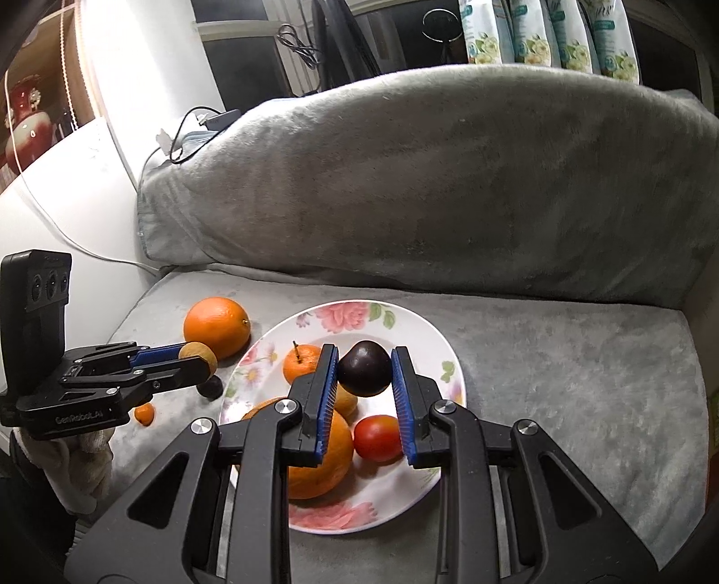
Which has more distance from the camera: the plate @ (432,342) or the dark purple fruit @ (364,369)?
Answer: Probably the plate.
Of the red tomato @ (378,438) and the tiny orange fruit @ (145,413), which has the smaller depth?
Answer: I'd say the red tomato.
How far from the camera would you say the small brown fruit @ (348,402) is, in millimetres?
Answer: The depth is 177 millimetres.
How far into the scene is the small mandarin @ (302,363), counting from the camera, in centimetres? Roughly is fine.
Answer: 20 centimetres.
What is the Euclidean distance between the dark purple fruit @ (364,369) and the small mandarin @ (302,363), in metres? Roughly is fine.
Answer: roughly 0.10 metres
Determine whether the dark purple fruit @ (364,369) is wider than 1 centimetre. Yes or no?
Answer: yes
